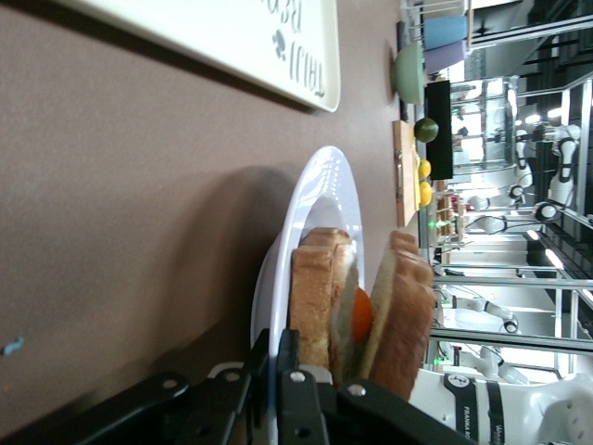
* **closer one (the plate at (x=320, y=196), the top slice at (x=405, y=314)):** The top slice
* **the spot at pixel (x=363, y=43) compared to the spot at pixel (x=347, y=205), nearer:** The spot at pixel (x=347, y=205)
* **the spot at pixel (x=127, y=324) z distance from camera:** 12.9 centimetres
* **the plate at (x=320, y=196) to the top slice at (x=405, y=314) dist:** 8.9 centimetres
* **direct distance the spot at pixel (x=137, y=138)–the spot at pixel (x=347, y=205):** 16.7 centimetres
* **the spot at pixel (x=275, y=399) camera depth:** 12.8 centimetres
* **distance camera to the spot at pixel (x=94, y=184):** 11.9 centimetres
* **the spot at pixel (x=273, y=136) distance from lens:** 24.2 centimetres
